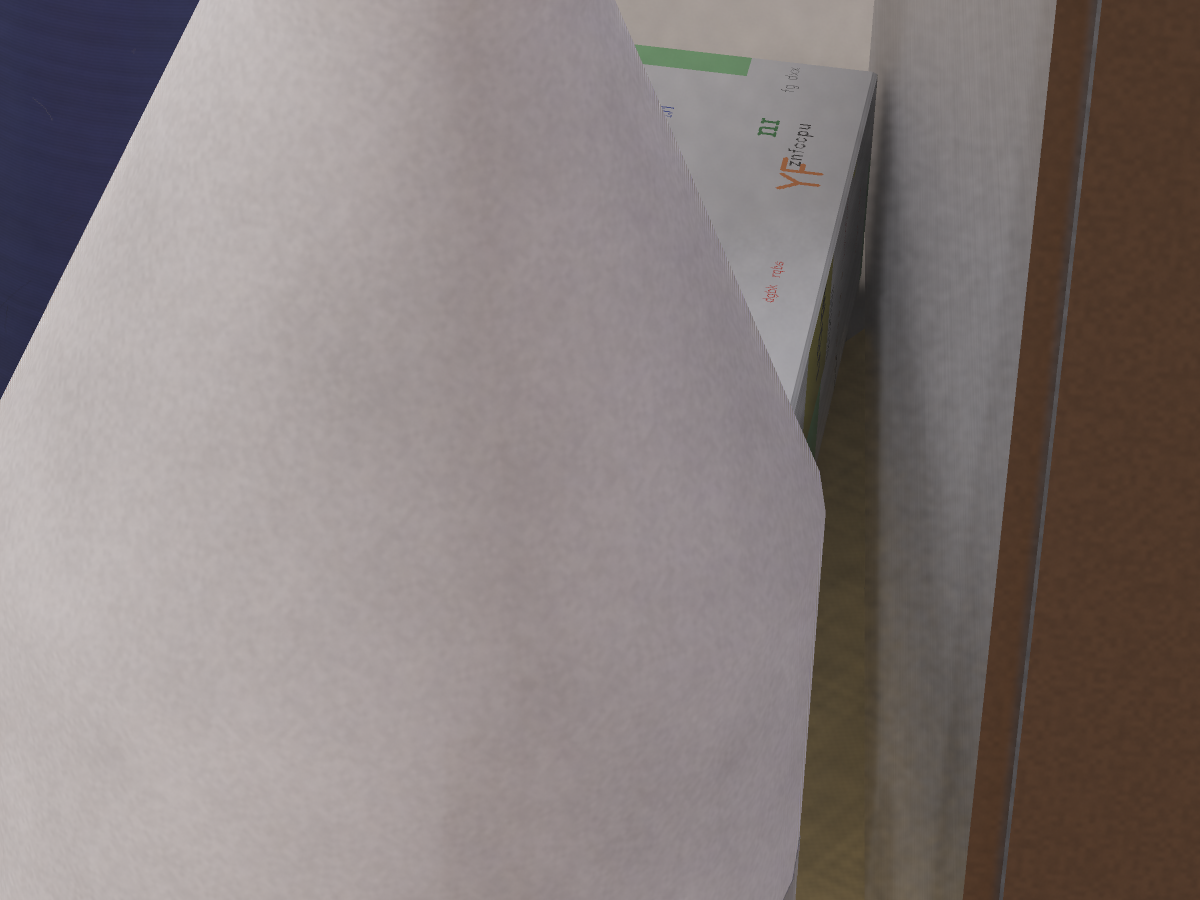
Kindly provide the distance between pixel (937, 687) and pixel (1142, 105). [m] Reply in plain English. Roughly 0.131 metres in a straight line.
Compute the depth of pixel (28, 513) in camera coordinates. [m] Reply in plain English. 0.418 metres from the camera.
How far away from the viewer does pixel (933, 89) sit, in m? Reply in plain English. Maybe 0.635 metres.
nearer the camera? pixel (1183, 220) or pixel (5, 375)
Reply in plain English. That's pixel (1183, 220).
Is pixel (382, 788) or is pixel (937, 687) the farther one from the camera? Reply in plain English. The more distant is pixel (937, 687).
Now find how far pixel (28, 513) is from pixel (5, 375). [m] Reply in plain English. Just about 0.328 metres.
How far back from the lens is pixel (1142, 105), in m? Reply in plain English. It's about 0.424 metres away.
